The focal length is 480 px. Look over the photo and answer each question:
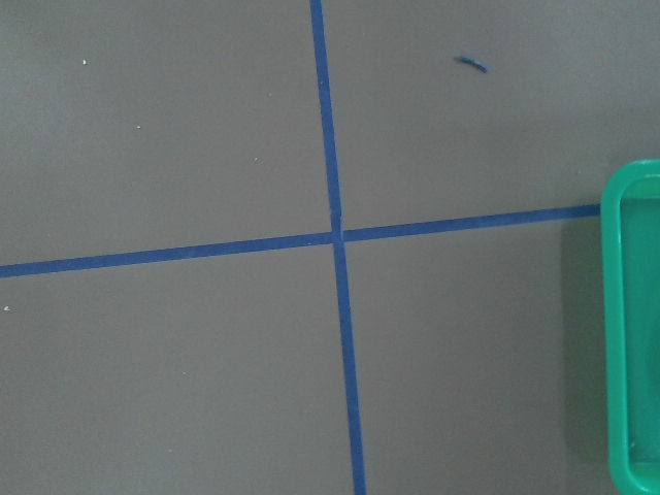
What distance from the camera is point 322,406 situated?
1.306ft

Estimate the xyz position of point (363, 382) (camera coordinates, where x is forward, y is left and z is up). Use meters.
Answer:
(0.399, -0.028, -0.110)

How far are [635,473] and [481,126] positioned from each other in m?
0.300

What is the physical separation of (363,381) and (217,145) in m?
0.234

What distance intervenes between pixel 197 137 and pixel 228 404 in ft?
0.747

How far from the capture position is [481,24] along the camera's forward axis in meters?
0.412

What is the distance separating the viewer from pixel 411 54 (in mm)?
411

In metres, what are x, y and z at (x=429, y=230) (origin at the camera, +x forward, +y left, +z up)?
(0.404, -0.084, 0.016)

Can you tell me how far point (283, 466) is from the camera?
1.300ft

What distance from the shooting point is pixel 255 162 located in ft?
1.341

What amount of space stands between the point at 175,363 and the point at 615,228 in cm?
36.8

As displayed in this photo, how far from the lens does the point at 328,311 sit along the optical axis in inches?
15.82

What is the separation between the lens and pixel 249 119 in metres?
0.411

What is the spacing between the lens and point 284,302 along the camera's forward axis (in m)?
0.403

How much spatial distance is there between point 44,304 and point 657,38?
1.875ft

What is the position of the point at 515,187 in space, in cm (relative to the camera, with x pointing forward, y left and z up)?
(40.5, -15.6, 5.3)

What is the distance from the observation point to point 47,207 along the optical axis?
0.409 metres

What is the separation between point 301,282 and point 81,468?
0.240 meters
